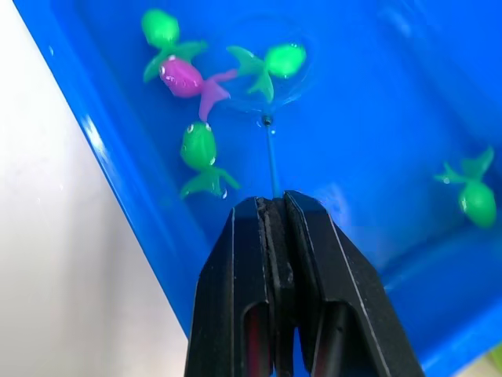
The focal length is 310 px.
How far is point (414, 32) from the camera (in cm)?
18.2
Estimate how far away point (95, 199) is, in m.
0.17
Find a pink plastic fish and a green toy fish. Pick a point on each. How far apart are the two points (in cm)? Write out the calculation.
Pink plastic fish: at (185, 82), depth ≈ 15.0 cm
Green toy fish: at (161, 27), depth ≈ 15.3 cm
Offset in the image plane ≈ 3.1 cm
Depth offset = 15.3 - 15.0 = 0.3 cm
Distance = √(offset in the image plane² + depth offset²) = √(3.1² + 0.3²) = 3.1 cm
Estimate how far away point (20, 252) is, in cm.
15.9
